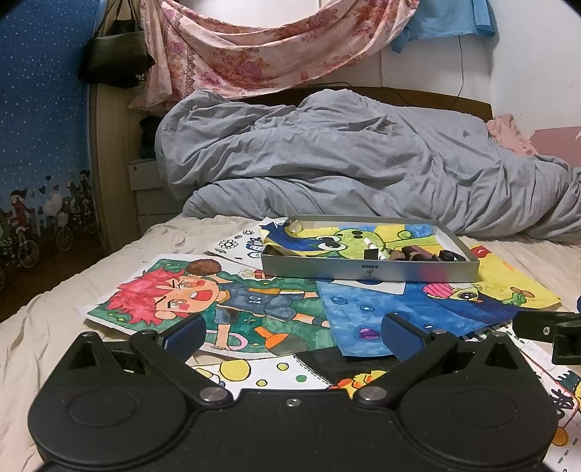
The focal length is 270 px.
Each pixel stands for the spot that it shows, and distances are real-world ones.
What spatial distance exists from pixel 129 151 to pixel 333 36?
1.149 metres

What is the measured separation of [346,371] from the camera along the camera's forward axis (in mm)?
228

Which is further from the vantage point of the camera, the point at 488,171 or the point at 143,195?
the point at 143,195

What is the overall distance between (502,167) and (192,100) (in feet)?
3.255

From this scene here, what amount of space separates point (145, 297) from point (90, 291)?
0.120m

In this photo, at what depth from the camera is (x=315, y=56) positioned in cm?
107.2

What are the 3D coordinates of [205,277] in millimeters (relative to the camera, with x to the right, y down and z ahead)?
(-142, 43, 417)

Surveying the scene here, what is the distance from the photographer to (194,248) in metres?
0.550

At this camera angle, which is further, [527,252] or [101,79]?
[101,79]

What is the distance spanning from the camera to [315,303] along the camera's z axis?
0.351 m

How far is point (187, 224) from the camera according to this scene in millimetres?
711

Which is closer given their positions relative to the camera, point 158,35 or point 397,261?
point 397,261

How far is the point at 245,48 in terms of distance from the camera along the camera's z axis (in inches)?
39.00

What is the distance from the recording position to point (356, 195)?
619 millimetres

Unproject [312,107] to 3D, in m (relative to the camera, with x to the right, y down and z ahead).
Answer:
(0.063, -0.498, 0.851)

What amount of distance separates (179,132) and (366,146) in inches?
24.61

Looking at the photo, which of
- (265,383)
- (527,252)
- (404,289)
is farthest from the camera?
(527,252)

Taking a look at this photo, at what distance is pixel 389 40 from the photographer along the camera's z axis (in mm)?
1031

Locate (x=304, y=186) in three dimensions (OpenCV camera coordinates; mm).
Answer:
(27, -166, 688)

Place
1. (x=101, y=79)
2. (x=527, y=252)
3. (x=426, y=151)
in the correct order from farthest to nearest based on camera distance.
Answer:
(x=101, y=79) → (x=426, y=151) → (x=527, y=252)

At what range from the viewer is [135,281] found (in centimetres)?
39.2

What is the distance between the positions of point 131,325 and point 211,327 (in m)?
0.102

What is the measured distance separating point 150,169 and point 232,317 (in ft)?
3.468
